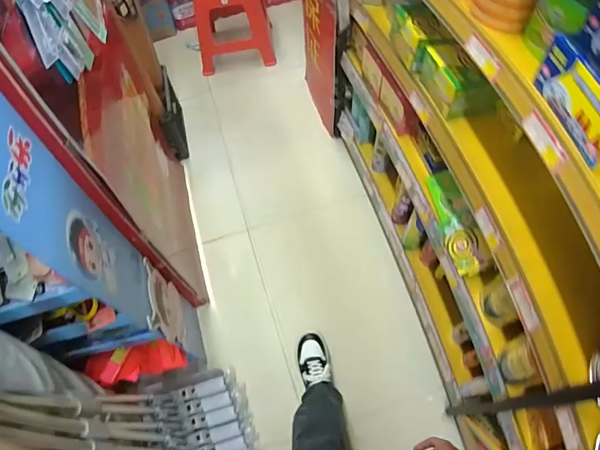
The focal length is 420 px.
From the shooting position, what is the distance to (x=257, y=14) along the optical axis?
67.04 inches

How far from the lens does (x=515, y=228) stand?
0.710 m

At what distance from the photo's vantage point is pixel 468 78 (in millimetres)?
770

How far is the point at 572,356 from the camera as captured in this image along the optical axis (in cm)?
60.2

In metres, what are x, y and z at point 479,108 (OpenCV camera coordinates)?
(0.396, -0.261, 0.849)

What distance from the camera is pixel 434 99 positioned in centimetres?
84.6

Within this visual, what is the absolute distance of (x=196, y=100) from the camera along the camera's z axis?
5.873ft

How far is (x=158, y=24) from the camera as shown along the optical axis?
6.171 feet

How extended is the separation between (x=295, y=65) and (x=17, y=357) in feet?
5.471

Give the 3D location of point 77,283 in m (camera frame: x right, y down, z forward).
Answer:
(-0.381, 0.098, 0.646)

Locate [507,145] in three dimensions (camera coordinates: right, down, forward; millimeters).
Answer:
(453, -177, 831)

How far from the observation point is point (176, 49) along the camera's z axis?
1902 mm

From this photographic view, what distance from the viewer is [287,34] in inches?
76.00
